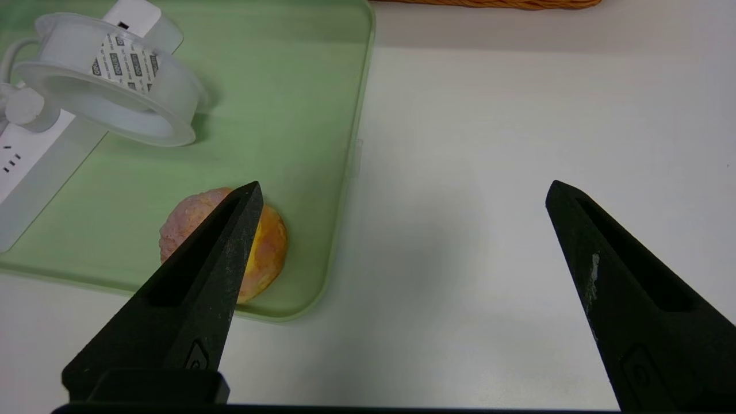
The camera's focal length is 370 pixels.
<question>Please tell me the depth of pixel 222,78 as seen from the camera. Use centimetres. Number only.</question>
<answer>31.3</answer>
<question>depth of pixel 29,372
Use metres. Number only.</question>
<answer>0.270</answer>
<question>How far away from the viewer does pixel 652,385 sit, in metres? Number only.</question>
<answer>0.070</answer>
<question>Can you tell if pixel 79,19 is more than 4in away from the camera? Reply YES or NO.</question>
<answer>YES</answer>
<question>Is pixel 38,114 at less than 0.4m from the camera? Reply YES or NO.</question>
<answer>YES</answer>
